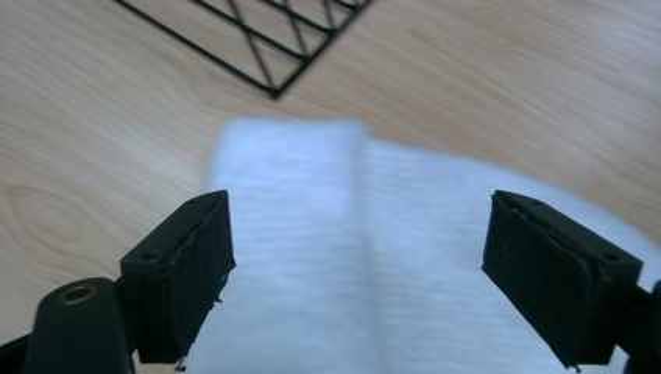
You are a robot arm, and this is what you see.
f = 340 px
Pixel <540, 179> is 0 mm above the tabletop.
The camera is 165 mm above the tabletop.
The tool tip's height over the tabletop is 61 mm.
